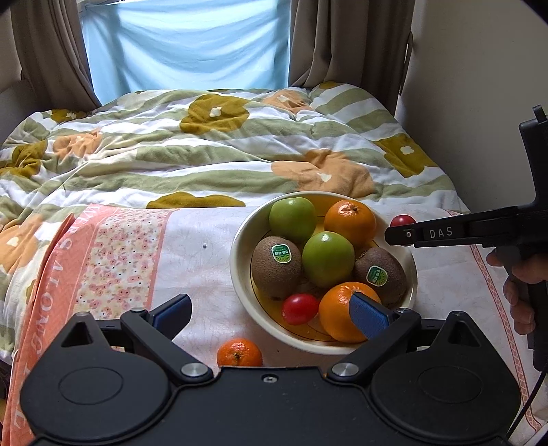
* **the small red fruit located at (299, 308) span across:** 3.3 cm
* **range the blue sheet located at (145, 44) to the small orange located at (242, 352):** 155.4 cm
* **farther target (the blue sheet, the small orange located at (242, 352)):** the blue sheet
